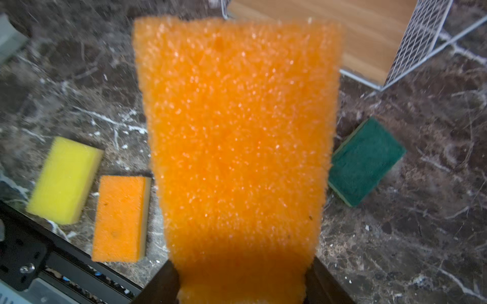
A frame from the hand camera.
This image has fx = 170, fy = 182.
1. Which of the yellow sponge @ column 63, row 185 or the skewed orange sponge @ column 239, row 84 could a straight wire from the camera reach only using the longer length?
the yellow sponge
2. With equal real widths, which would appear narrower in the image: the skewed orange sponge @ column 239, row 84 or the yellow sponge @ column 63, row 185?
the yellow sponge
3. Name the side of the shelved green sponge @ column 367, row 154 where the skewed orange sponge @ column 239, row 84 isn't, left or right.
right
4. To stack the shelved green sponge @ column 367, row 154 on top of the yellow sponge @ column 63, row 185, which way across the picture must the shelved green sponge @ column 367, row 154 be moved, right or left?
left
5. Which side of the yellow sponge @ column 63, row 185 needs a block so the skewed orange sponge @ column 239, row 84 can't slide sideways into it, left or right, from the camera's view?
right
